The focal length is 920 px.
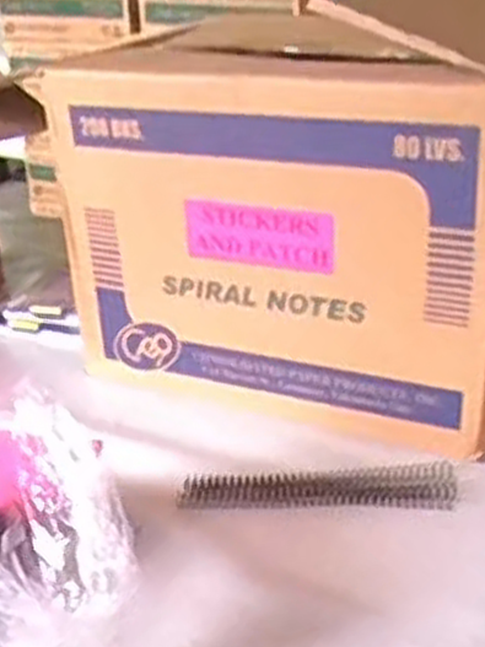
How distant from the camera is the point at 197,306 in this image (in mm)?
817

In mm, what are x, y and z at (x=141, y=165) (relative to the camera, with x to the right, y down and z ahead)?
(-84, -131, 793)

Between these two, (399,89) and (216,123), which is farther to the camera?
(216,123)

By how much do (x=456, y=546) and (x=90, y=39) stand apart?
174.6 centimetres

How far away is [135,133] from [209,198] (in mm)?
82

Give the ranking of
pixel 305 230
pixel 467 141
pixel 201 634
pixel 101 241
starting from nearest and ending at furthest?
pixel 201 634
pixel 467 141
pixel 305 230
pixel 101 241

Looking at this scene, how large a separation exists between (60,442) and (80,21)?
5.548 ft

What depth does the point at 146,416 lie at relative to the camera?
0.849m

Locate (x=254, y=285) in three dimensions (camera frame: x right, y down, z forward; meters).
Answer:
(0.010, -0.031, 0.780)

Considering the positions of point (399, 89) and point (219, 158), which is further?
point (219, 158)

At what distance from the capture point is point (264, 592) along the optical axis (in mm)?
609

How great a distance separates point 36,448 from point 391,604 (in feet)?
0.838

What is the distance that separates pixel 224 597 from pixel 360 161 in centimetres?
33.5

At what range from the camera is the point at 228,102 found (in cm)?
74.5

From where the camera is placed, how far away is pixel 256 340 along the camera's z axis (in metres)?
0.801

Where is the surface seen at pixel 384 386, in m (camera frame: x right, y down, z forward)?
(0.117, 0.052, 0.757)

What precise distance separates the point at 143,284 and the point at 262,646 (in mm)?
377

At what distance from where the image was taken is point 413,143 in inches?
26.45

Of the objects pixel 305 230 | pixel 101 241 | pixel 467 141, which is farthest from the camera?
pixel 101 241

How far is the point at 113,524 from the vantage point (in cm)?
58.0

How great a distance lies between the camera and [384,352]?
74.8 centimetres

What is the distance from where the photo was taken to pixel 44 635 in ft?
1.577
